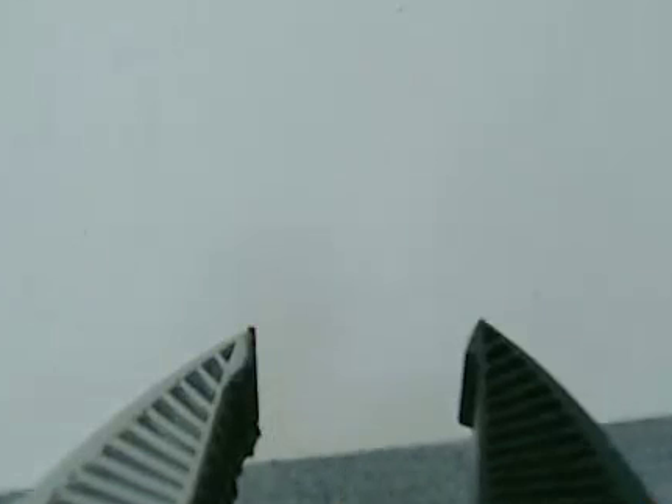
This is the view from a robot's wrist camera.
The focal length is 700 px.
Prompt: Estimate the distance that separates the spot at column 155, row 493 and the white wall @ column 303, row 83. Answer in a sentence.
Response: My estimate is 26.5 centimetres.

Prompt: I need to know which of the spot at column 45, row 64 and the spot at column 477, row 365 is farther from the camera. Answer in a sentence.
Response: The spot at column 45, row 64 is further.

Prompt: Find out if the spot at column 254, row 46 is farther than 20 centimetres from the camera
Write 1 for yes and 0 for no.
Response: 1

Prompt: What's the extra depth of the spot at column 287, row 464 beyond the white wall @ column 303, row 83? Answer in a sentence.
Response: Depth difference is 13.2 centimetres.

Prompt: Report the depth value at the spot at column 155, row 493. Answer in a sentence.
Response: The camera is 8.5 centimetres from the spot at column 155, row 493.

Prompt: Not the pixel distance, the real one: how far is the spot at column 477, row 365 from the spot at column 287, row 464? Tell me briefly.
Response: Close to 36.9 centimetres.

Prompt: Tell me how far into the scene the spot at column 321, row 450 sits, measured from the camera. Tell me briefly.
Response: Depth: 47.0 centimetres.

